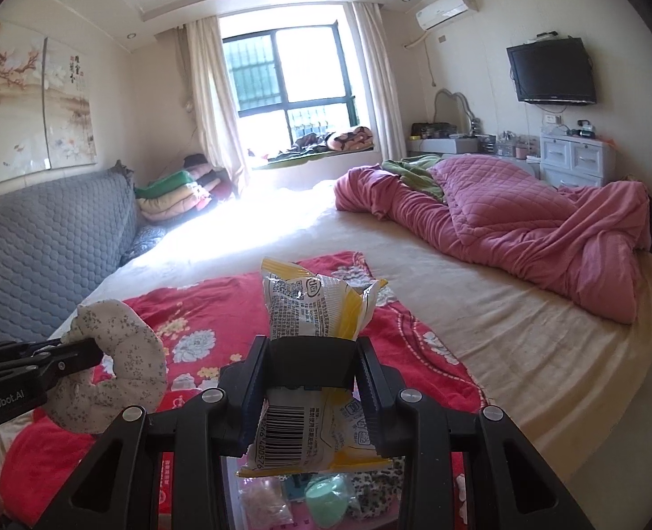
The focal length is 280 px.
Query: Is the yellow-and-white snack bag at (x=316, y=310) located more distant from the camera compared to the spot at (x=380, y=102)? (yes/no)
Result: No.
Query: If you measured from the camera, would the spot at (x=325, y=297) or the spot at (x=325, y=71) be closer?
Result: The spot at (x=325, y=297).
Query: What depth does the camera see the spot at (x=419, y=70) at?
Result: 2.70 m.
Query: camera to the spot at (x=437, y=60) distance pls
Result: 2.38 m.
